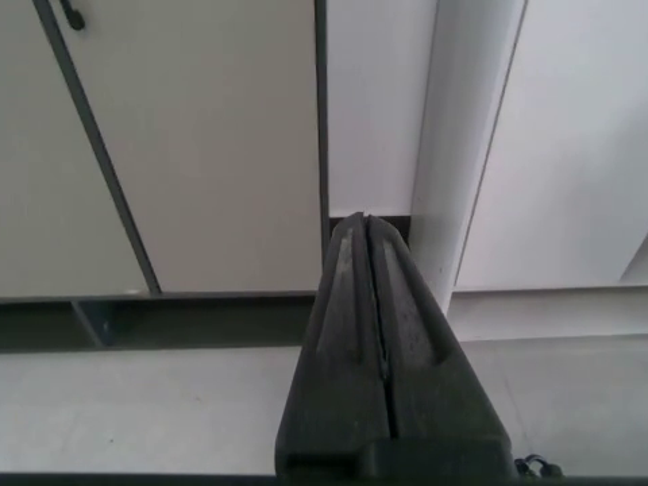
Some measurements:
Question: Along the viewing direction, how far away is the floor at (169, 405)?
[1] 0.34 m [2] 0.18 m [3] 0.66 m
Answer: 3

Question: Depth reading at the surface at (151, 431)?
[1] 0.63 m [2] 0.33 m
Answer: 1

Question: What's the camera depth reading for the surface at (604, 346)?
[1] 0.72 m [2] 1.25 m
Answer: 1

Question: Who's closer to the camera, the surface at (618, 459) or the surface at (101, 335)?
[1] the surface at (101, 335) [2] the surface at (618, 459)
Answer: 2

Question: Find the depth of the surface at (544, 34).
[1] 0.42 m [2] 0.20 m
Answer: 1

Question: Calculate the distance from the floor at (169, 405) to the surface at (618, 459).
[1] 1.25 m [2] 0.64 m
Answer: 2

